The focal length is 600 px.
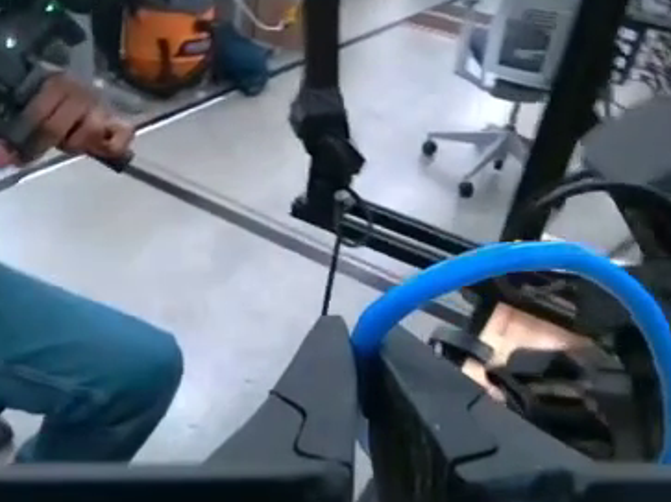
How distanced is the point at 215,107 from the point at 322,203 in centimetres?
245.2

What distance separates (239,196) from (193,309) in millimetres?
691

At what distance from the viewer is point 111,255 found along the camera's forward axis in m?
1.931

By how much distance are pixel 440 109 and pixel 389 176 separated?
895 mm

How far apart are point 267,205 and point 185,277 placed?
0.537 m

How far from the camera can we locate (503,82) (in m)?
2.248

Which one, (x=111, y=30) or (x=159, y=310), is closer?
(x=159, y=310)

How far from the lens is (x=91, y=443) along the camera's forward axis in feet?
2.544

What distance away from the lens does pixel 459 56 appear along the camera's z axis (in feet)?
8.149

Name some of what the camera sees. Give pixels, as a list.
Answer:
- blue cord (368,340)

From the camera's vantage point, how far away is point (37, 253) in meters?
1.895

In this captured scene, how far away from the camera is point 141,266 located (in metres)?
1.902

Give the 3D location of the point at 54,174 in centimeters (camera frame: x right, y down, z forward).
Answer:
(-113.4, -30.9, 233.4)

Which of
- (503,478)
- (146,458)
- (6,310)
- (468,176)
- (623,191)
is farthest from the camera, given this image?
(468,176)

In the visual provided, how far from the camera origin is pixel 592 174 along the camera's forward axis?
34.1 cm

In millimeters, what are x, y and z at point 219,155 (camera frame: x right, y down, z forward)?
(-515, -419, 2601)

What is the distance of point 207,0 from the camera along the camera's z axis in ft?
9.979

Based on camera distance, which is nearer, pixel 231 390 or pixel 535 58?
pixel 231 390
